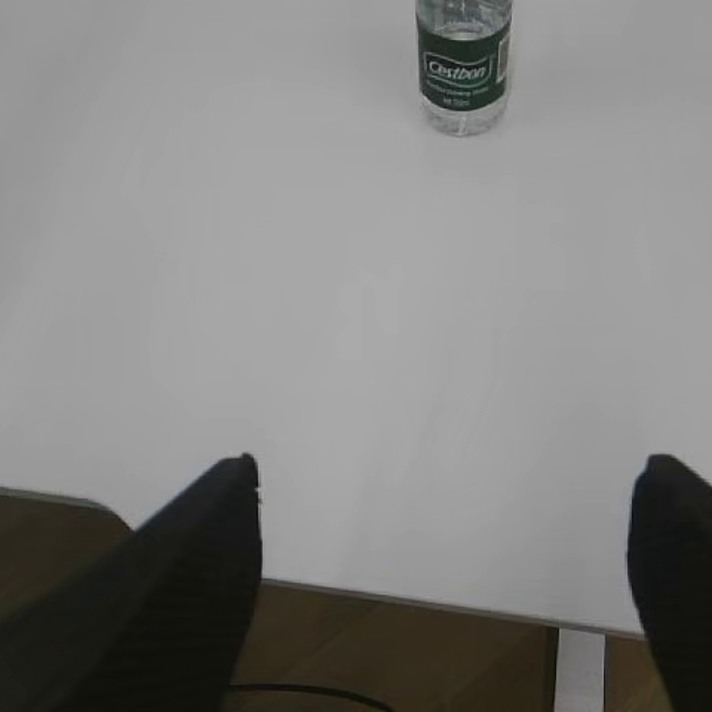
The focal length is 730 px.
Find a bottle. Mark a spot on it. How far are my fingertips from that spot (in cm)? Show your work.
Where the fingertips would meet: at (439, 481), depth: about 12.1 cm
Bottle: at (462, 67), depth: about 43.5 cm
Ahead = object depth - fingertip depth = 43.5 - 12.1 = 31.4 cm
Right of the fingertips: about 1.0 cm
Down from the fingertips: about -18.1 cm
Distance = sqrt(ahead^2 + right^2 + down^2) = sqrt(31.4^2 + 1.0^2 + (-18.1)^2) = 36.3 cm
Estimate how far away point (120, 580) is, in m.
0.081
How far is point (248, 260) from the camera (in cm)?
43.5
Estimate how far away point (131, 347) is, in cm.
40.5
